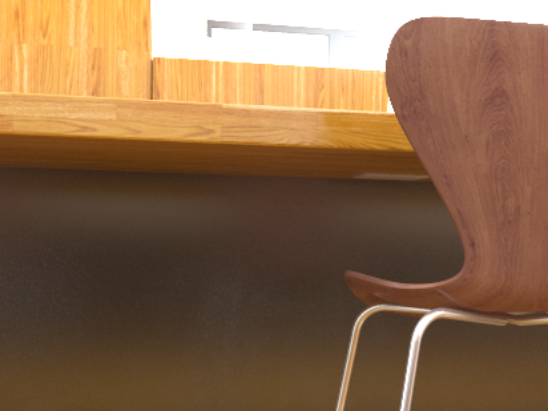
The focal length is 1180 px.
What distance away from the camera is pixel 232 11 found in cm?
702

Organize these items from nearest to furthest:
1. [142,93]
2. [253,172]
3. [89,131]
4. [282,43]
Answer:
[89,131] < [253,172] < [142,93] < [282,43]

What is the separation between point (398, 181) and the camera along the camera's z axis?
2.26 metres

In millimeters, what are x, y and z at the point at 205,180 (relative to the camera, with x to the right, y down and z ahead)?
(-123, -45, 2199)

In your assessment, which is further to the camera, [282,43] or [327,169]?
[282,43]

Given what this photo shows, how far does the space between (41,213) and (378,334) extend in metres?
0.66

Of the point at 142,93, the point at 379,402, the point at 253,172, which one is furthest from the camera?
the point at 142,93

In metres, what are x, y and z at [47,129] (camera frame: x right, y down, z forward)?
(-0.27, -0.09, 1.44)

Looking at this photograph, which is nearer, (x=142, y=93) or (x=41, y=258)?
(x=41, y=258)

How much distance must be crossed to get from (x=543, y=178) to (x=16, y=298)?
1122 mm

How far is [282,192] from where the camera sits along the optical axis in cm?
222

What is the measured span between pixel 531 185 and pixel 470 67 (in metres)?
0.15

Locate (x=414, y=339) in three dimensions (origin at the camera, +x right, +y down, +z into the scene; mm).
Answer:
(159, 153, 1331)

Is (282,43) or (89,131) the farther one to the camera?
(282,43)

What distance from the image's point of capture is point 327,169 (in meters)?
1.95

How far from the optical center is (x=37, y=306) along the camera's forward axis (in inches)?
84.5

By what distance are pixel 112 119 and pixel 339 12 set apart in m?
5.79

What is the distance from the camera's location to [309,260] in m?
2.23

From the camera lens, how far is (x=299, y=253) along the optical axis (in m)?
2.22

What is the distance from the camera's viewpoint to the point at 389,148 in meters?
1.51

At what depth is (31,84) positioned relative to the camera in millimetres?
2389

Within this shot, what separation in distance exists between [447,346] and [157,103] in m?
1.01

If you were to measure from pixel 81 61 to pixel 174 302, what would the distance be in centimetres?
54
